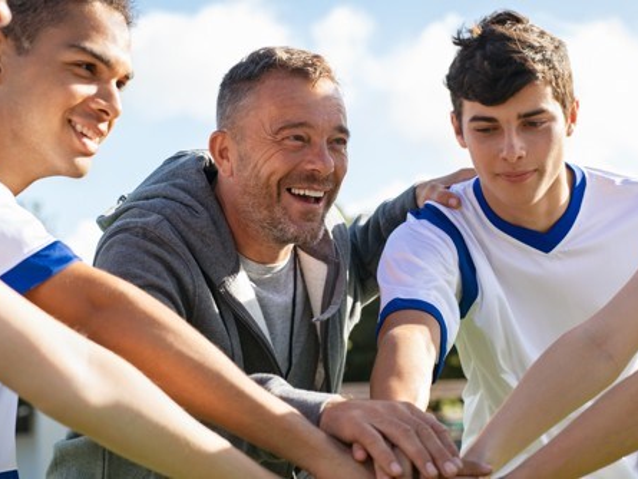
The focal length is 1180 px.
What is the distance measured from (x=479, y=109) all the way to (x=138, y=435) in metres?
2.23

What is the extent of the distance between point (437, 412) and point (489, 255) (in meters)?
13.0

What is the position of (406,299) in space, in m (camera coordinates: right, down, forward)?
(0.28, 0.19, 3.83)

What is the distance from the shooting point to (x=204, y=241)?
12.7ft

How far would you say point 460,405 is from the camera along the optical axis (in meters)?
18.9

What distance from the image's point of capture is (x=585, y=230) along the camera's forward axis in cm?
424

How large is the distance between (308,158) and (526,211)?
2.65 ft

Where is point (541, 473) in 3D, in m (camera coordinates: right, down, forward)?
(0.59, 0.62, 3.10)

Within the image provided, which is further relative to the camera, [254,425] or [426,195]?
[426,195]

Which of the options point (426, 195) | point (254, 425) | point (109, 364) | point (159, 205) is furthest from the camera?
point (426, 195)

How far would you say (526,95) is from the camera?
424 cm

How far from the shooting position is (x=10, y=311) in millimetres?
2226

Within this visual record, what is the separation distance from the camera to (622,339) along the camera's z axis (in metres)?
3.37

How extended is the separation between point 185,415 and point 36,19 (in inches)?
62.6

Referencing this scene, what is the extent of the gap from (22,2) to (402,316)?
1.54 metres

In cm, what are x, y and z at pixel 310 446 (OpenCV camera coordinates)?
(-2, 58, 328)

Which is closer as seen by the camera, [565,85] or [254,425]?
[254,425]

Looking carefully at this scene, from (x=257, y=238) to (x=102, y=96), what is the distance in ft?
2.45

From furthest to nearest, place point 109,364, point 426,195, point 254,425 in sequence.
point 426,195 → point 254,425 → point 109,364

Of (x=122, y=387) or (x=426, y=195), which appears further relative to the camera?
(x=426, y=195)

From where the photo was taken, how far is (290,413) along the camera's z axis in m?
3.27

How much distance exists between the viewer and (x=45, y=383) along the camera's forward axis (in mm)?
2307

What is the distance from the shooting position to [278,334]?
3968 millimetres
